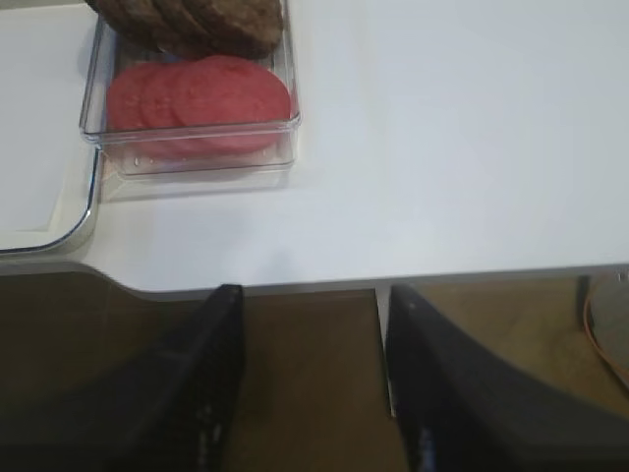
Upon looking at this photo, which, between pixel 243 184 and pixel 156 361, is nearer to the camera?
pixel 156 361

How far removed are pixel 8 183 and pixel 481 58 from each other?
354mm

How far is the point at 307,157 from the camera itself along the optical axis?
13.19 inches

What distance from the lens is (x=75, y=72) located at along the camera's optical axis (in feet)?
1.21

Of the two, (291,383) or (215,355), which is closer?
(215,355)

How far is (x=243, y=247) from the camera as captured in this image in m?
0.30

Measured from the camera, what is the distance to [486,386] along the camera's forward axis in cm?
7.2

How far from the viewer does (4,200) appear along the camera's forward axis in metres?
0.32

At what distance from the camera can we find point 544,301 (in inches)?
46.59

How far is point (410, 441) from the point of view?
0.10 m

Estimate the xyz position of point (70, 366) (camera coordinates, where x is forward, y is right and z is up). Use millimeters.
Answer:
(1093, -558, -328)

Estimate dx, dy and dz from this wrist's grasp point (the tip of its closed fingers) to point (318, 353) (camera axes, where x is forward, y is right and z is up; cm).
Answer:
(98.4, 0.4, -28.0)

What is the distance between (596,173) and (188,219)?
0.902 ft

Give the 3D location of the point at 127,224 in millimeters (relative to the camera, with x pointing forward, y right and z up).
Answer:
(310, -122, -2)

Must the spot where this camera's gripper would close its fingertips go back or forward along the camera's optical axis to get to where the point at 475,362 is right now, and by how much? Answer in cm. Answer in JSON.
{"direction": "back", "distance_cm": 4.2}

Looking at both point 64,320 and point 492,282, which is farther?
point 64,320

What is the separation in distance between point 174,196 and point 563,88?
295 millimetres

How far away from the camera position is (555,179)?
32.6 cm

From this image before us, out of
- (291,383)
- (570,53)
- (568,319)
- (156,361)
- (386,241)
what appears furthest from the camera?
(568,319)

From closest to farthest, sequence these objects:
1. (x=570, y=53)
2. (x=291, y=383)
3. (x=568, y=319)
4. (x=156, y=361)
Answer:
(x=156, y=361), (x=570, y=53), (x=291, y=383), (x=568, y=319)

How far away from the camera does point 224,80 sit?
0.33 metres

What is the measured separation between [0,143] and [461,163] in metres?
0.32

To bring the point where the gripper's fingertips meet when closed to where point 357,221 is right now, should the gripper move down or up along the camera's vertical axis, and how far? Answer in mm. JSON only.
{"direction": "up", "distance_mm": 25}

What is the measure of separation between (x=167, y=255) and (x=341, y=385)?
86.2 cm

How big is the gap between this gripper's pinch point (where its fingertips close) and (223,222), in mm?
199

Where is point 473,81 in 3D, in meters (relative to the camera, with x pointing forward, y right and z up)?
(0.367, 0.119, 0.106)

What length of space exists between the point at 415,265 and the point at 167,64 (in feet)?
0.71
